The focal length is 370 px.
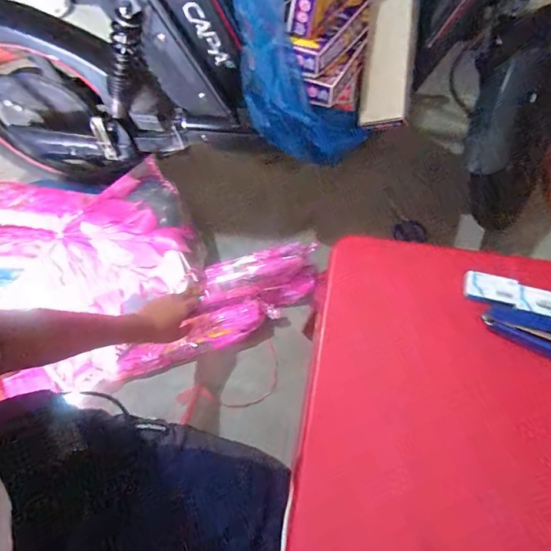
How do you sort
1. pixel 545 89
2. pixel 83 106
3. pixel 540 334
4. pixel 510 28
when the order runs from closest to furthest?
pixel 540 334, pixel 510 28, pixel 545 89, pixel 83 106

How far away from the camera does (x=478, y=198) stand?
3.077ft

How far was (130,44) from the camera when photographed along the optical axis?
65.9 cm

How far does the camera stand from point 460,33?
660mm

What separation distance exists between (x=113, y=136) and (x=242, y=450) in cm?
69.8

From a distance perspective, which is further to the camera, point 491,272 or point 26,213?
point 26,213

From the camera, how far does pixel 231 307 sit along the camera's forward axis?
88.2cm

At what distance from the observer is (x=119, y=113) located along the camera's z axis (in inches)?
31.32

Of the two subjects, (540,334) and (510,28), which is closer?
(540,334)

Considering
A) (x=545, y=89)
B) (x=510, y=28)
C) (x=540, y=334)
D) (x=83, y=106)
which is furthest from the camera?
(x=83, y=106)

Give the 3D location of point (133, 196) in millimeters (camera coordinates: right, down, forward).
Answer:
(-306, -171, 805)

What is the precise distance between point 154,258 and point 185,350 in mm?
228

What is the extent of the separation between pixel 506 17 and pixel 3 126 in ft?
3.61

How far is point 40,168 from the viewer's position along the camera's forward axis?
1040 mm

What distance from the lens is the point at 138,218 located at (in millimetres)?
801

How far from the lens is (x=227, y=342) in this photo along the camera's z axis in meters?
0.88

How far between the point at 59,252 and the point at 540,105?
1068 mm

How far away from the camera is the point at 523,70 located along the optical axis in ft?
2.34

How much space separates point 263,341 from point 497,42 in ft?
2.64

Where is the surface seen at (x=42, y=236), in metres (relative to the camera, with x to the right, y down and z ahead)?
(-0.505, -0.085, 0.824)

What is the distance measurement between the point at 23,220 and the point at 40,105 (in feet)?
0.91

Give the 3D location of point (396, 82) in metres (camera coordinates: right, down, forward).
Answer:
(0.213, -0.340, 0.626)
